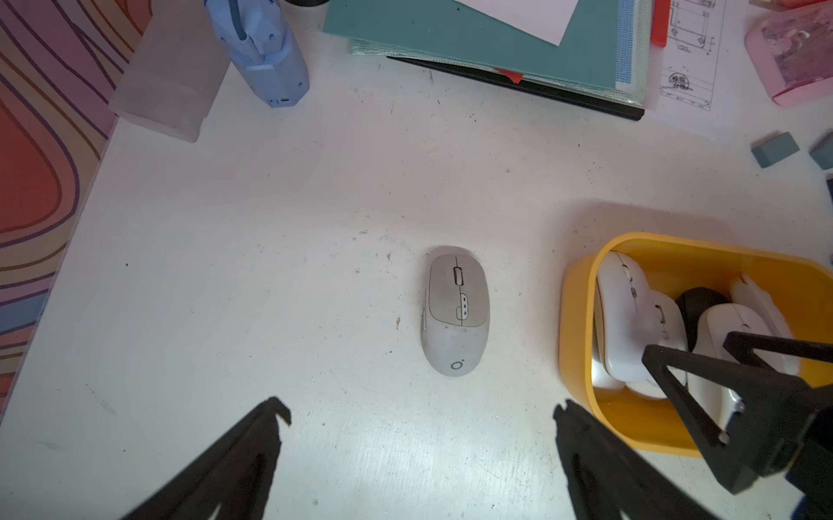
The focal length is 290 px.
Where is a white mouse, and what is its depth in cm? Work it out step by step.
Position in the image: (455, 311)
Opposite edges: (423, 313), (489, 317)
Size in pixels = sqrt((489 - 423)^2 + (317 - 313)^2) = 66 px
Real size: about 6.1 cm
Distance = focal length * real size / size in pixels = 290 * 6.1 / 66 = 26.8 cm
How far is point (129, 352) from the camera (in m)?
0.274
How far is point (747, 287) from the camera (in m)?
0.282
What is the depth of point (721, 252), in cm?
25.9
